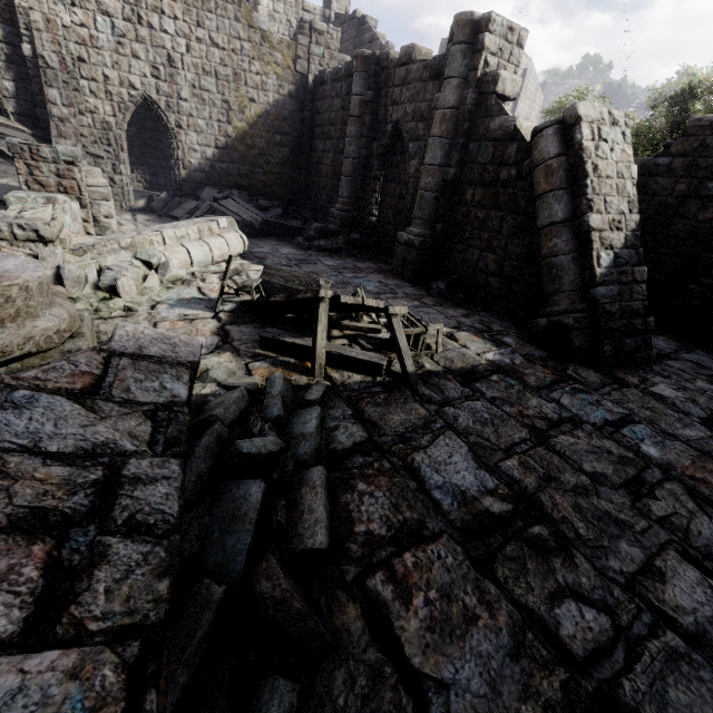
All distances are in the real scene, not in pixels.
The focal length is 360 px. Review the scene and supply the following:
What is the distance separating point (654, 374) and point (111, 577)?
8.12m

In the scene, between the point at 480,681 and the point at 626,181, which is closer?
the point at 480,681

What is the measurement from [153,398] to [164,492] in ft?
1.82

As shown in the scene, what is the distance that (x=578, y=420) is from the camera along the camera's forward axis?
4.71m

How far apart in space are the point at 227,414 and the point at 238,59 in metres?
16.7

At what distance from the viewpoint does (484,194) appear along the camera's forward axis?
8.63 meters

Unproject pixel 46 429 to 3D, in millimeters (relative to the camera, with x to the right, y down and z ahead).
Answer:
(-1269, 298, 1458)

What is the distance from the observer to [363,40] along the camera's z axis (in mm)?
19875

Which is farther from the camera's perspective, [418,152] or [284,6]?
[284,6]

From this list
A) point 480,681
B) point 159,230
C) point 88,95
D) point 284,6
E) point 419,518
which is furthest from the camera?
point 284,6

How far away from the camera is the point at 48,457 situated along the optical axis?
138cm

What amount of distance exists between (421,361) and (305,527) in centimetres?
359

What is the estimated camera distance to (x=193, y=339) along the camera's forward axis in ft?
7.61

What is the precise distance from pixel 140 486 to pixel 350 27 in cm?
2775

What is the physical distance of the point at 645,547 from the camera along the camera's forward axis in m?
3.08

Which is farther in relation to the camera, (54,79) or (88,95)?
(88,95)

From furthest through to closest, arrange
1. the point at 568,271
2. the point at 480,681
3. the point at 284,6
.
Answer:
the point at 284,6 → the point at 568,271 → the point at 480,681

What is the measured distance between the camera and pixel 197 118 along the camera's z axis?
557 inches

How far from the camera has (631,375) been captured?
624cm

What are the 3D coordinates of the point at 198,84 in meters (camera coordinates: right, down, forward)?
(-6.06, -10.46, 13.70)

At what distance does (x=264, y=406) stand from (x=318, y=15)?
28529mm

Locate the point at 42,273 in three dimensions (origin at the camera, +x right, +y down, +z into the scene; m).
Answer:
(-1.95, -0.52, 2.22)

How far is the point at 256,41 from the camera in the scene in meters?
14.0
